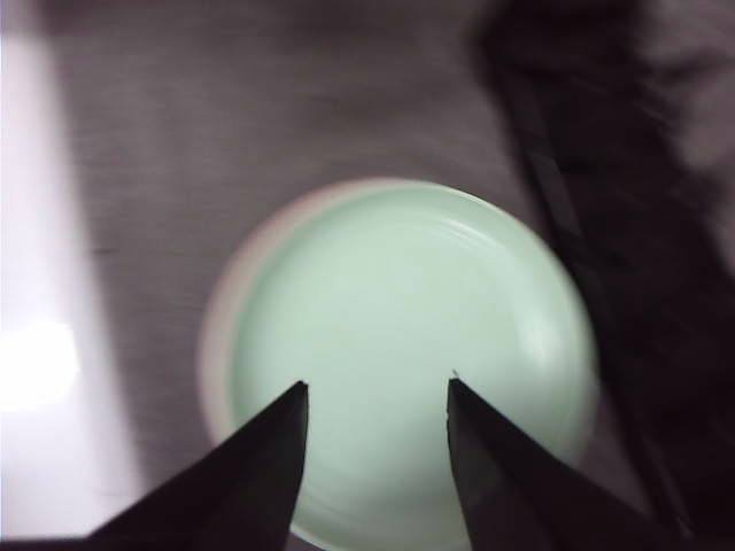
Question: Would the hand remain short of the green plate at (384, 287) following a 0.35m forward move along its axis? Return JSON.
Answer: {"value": false}

